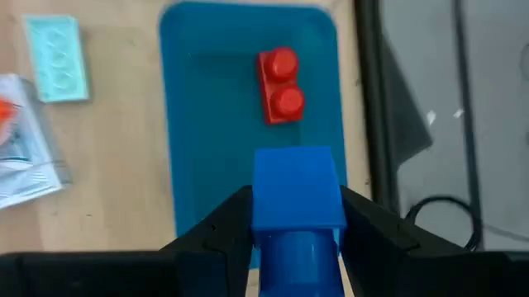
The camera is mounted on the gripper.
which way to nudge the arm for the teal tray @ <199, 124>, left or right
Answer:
Left, judging by the image.
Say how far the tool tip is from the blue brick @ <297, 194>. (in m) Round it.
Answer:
About 0.02 meters straight-line.
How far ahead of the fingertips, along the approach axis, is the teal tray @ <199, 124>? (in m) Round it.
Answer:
Looks like 0.13 meters.
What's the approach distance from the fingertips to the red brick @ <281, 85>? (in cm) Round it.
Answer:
14 centimeters from the fingertips.
